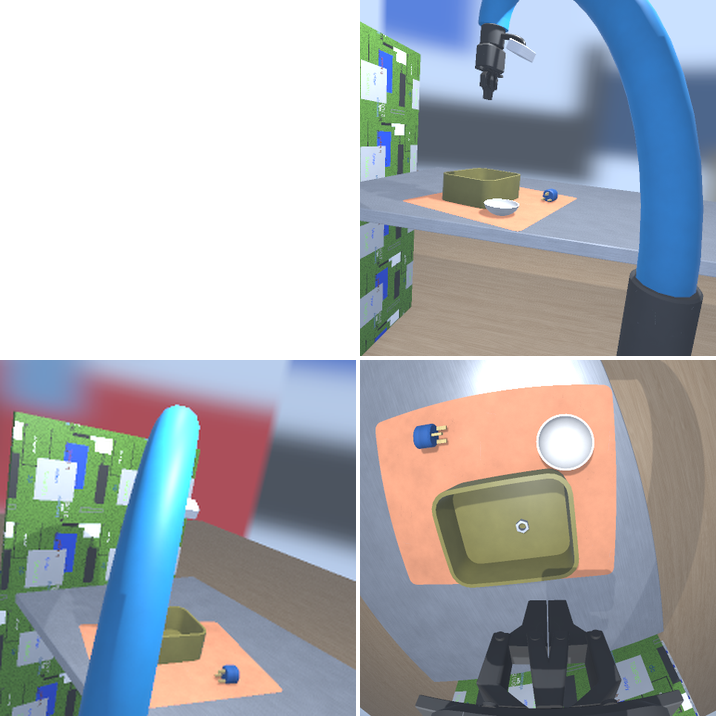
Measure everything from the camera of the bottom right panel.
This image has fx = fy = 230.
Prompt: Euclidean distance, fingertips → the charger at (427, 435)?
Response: 12.4 in.

